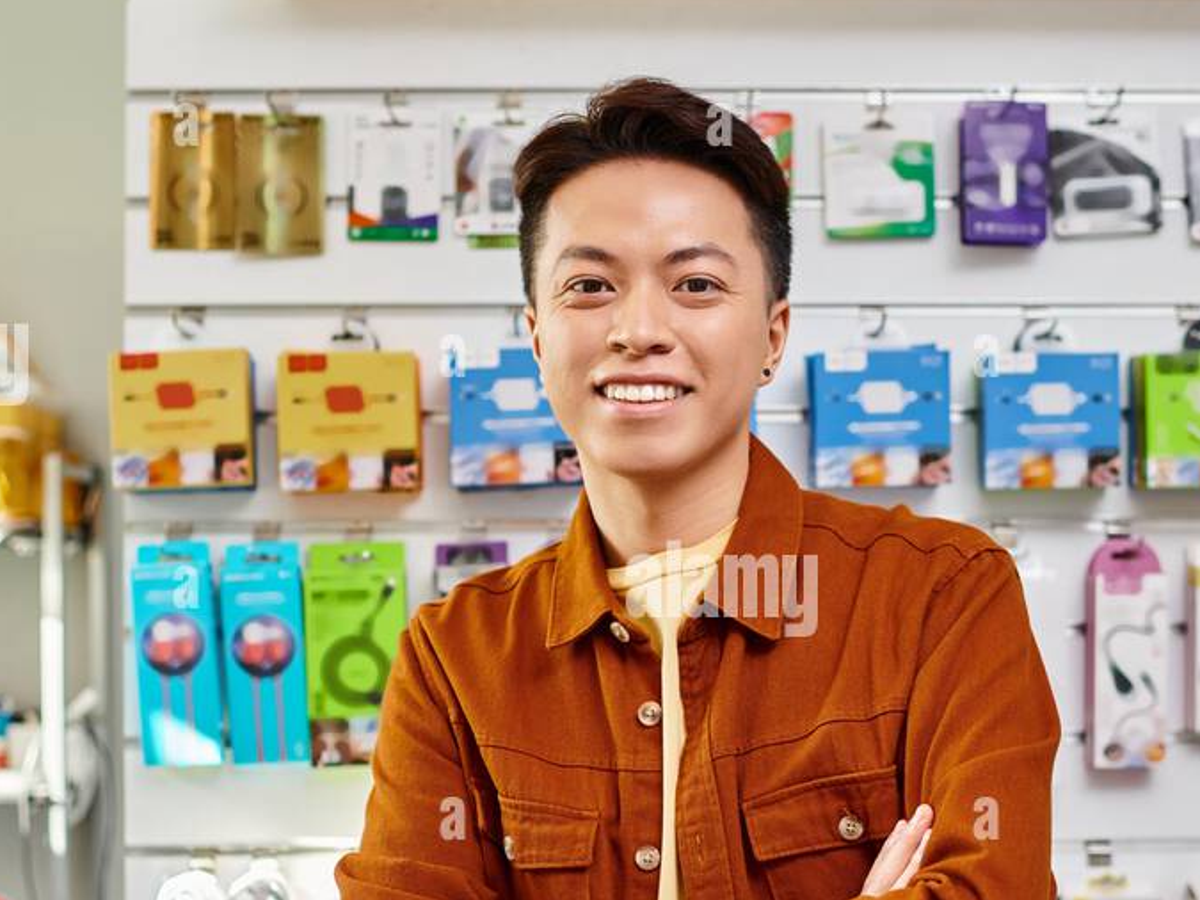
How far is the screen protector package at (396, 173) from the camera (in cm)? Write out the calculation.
Endpoints: (396, 120), (396, 243)
Physical size ~ 20.8 cm
Apparent size = 243 - 120 = 123 px
Focal length ~ 1600 px
Depth = focal length * physical size / apparent size = 1600 * 20.8 / 123 = 270.6 cm
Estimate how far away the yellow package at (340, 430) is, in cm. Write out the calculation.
Endpoints: (275, 421), (422, 421)
Physical size ~ 24.5 cm
Apparent size = 422 - 275 = 147 px
Depth = focal length * physical size / apparent size = 1600 * 24.5 / 147 = 266.7 cm
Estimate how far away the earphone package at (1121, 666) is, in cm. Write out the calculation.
Endpoints: (1127, 532), (1127, 772)
Physical size ~ 40.5 cm
Apparent size = 772 - 532 = 240 px
Depth = focal length * physical size / apparent size = 1600 * 40.5 / 240 = 270.0 cm
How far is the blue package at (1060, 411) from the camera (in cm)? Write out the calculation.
Endpoints: (977, 419), (1125, 419)
Physical size ~ 24.6 cm
Apparent size = 1125 - 977 = 148 px
Depth = focal length * physical size / apparent size = 1600 * 24.6 / 148 = 265.9 cm
